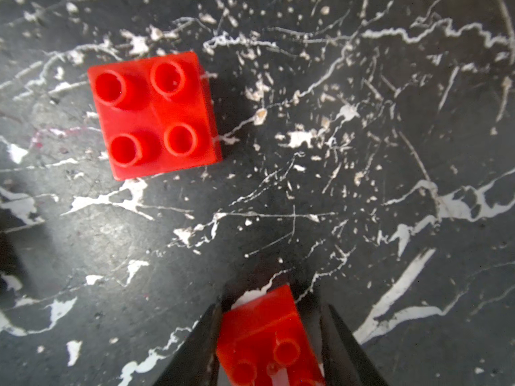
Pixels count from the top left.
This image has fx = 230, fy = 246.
What's the distance between the gripper's fingertips and the red lego brick near x=263, y=343?
0.015 m
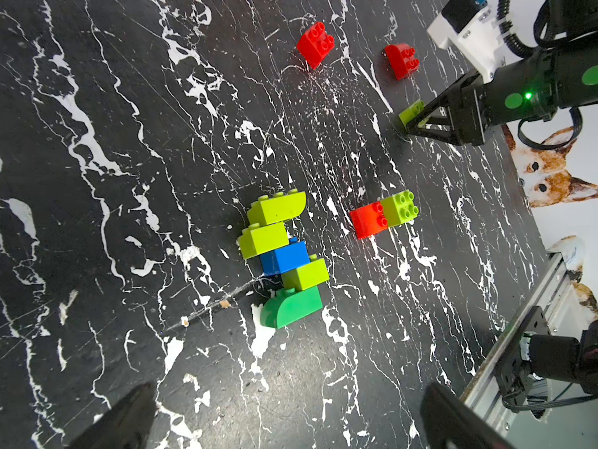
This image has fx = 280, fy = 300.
What's the distance between the gripper's fingertips and the lime green lego brick near x=276, y=209?
1. 0.023 m 2. 0.082 m 3. 0.155 m 4. 0.043 m
3
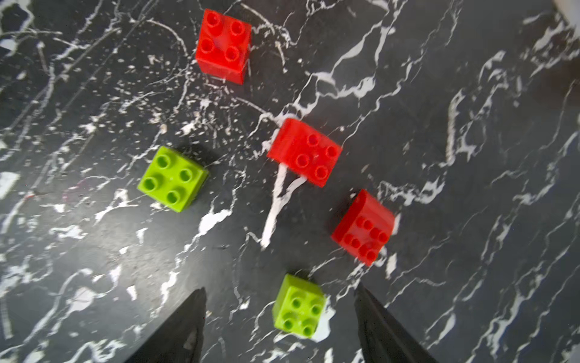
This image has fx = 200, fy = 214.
What's the distance between the gripper's fingertips and the lime green brick near x=174, y=178?
1. 0.101 m 2. 0.170 m
1
